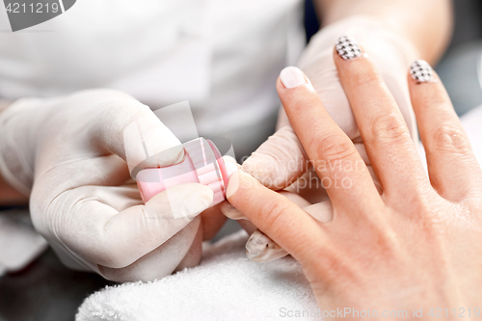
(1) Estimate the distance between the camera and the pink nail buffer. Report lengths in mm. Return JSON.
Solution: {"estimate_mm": 175}
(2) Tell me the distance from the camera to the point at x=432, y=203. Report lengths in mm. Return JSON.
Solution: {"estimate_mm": 194}
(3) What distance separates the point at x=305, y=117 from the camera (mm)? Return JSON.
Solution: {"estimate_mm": 212}
